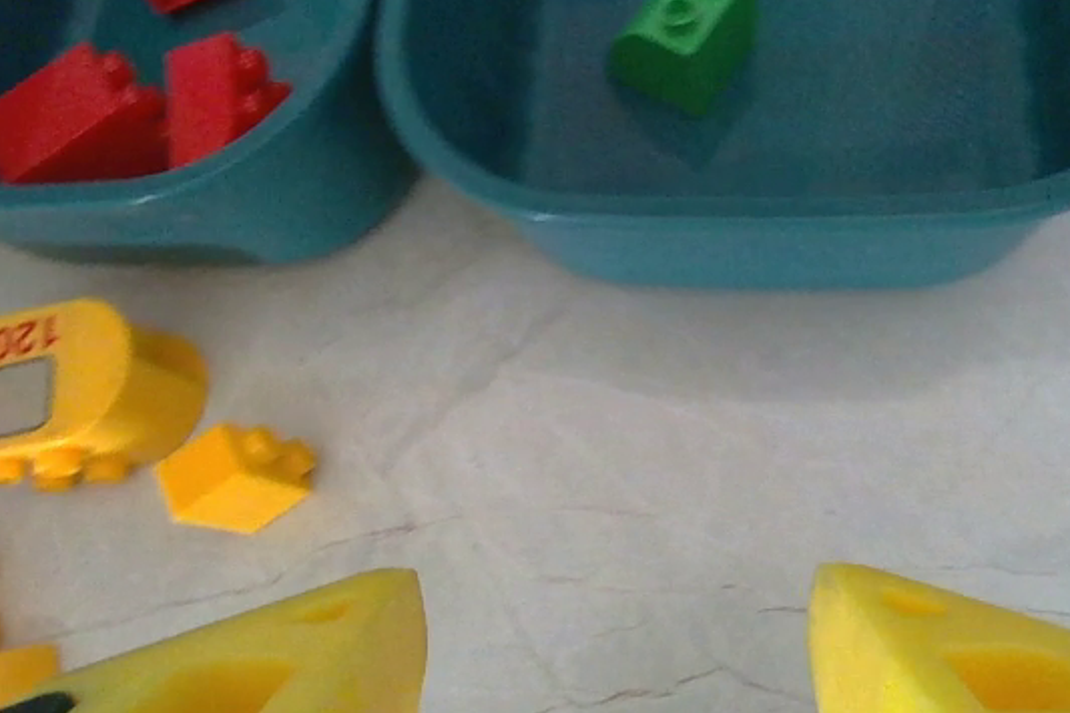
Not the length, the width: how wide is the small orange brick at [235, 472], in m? Approx. 0.035 m
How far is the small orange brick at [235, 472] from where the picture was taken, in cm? Approx. 17.7 cm
